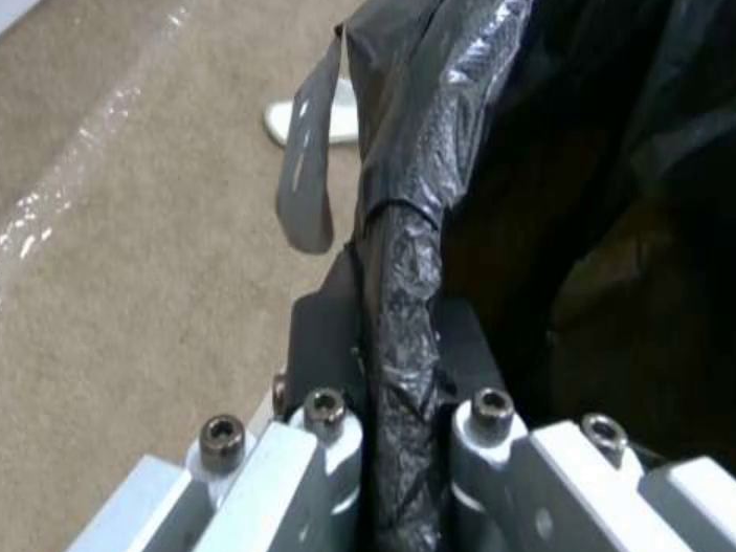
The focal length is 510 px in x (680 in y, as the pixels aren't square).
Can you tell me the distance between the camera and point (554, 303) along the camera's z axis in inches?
8.12

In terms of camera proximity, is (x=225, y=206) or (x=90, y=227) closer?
(x=90, y=227)

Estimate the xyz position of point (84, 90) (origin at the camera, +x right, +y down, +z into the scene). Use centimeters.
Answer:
(-42.6, -21.0, 73.4)

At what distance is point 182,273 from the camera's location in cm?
66.6

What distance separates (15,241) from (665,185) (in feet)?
2.16

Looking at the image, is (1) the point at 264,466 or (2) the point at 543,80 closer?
(1) the point at 264,466

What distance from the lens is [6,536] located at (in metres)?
0.44

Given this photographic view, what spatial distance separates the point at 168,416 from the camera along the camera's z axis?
0.57 m

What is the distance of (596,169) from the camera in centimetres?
18.1

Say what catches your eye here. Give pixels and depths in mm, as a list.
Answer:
- black bag (559, 120): 168 mm

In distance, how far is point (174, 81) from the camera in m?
0.83

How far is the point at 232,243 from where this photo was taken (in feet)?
2.40

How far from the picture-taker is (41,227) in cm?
60.0

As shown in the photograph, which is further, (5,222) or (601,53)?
(5,222)

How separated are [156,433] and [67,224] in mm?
243

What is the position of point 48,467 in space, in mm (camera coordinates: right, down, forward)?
(-321, 145, 483)

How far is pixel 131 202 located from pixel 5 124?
0.18 metres

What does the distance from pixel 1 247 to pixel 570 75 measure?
0.64m
